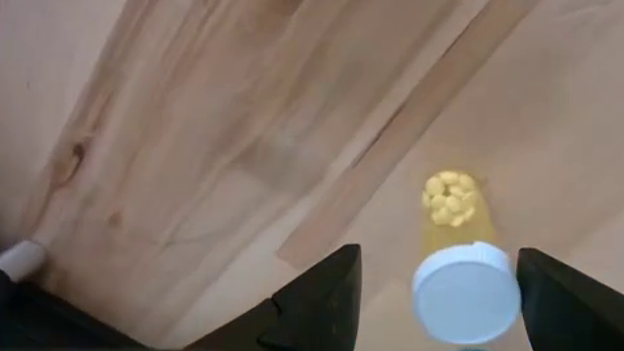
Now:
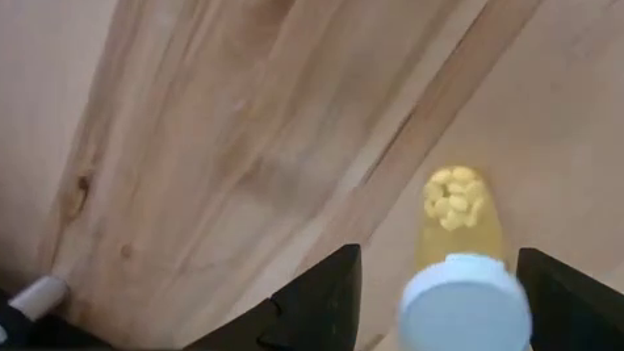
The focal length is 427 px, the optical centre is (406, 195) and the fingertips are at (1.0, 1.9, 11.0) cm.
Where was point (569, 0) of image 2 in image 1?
[545, 21]
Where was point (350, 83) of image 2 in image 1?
[352, 70]
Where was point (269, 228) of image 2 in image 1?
[261, 203]
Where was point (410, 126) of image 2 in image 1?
[400, 118]
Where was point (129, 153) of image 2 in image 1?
[130, 123]
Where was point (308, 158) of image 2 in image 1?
[305, 139]
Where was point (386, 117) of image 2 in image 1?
[380, 108]
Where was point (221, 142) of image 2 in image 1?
[223, 120]
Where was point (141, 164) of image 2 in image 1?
[141, 136]
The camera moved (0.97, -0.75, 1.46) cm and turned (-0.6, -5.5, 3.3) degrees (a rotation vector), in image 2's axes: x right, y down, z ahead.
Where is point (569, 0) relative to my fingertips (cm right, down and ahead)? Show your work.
Same point in image 1: (545, 21)
Lens distortion: small, but the parallax is too slight for a reliable depth
Depth by eye ~ 11.5 cm
Right of the camera = (x - centre x) * depth / focal length = (569 - 406) * 11.5 / 427 = 4.4 cm
Down from the camera = (y - centre y) * depth / focal length = (0 - 195) * 11.5 / 427 = -5.3 cm
From the fingertips = (right, down, depth) - fingertips = (4.4, -5.3, 11.5) - (1.0, 1.9, 11.0) = (3.4, -7.2, 0.5) cm
If I closed now, would that point be between the fingertips? no
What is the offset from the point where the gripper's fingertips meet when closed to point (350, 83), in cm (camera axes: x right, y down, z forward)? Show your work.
Same point in image 1: (352, 70)
Lens distortion: small
Without the rotation = (352, 70) rotated by (0.6, 5.5, -3.3) degrees = (386, 68)
Shift in x = 386 - 350 = 36 px
Pixels from centre = 386 - 406 = -20 px
Depth = (focal length * move right - pixels from centre * move ahead) / shift = (427 * 0.97 - (-20) * 1.46) / 36 = (414.19 - (-29.2)) / 36 = 443.39 / 36 = 12.3 cm
Right of the camera = (x - centre x) * depth / focal length = (350 - 406) * 12.3 / 427 = -1.6 cm
Down from the camera = (y - centre y) * depth / focal length = (83 - 195) * 12.3 / 427 = -3.2 cm
From the fingertips = (right, down, depth) - fingertips = (-1.6, -3.2, 12.3) - (1.0, 1.9, 11.0) = (-2.6, -5.1, 1.3) cm
If I closed now, would that point be between the fingertips? no
